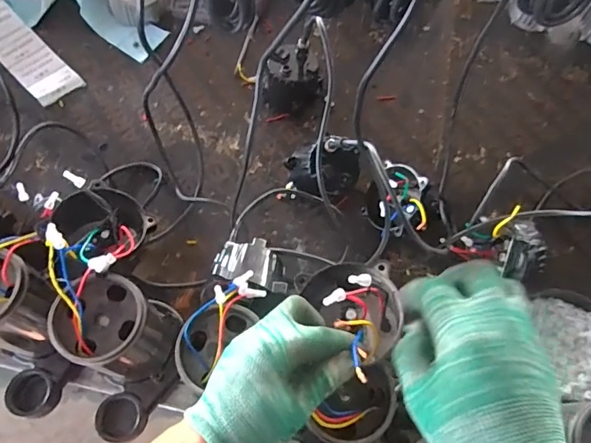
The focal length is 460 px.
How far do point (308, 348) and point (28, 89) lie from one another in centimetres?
69.9

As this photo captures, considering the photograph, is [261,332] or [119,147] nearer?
[261,332]

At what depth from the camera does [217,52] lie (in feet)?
2.733

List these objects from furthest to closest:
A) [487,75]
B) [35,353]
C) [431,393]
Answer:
[487,75]
[35,353]
[431,393]

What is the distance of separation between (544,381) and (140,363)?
467mm

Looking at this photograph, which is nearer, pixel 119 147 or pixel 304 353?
pixel 304 353

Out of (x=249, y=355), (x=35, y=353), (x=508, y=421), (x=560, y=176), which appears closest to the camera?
(x=508, y=421)

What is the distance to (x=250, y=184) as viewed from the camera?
731mm

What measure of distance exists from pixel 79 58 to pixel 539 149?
0.815 m

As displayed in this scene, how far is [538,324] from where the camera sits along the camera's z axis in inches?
24.61

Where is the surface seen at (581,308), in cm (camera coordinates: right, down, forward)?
(39.2, 12.0, 62.5)

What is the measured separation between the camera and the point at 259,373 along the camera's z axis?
0.333 m

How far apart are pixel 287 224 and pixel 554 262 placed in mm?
415

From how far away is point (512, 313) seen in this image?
304 millimetres

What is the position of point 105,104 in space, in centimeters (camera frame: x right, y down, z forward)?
(-31.8, -19.5, 76.1)

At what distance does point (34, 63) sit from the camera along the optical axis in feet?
2.605

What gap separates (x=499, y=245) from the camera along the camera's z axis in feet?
2.143

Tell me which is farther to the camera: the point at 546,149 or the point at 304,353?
the point at 546,149

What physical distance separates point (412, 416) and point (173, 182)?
1.731 feet

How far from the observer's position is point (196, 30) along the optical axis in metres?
0.846

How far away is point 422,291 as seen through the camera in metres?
0.314

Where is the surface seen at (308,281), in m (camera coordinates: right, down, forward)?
(0.012, 0.055, 0.419)

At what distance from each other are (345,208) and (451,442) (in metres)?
0.470
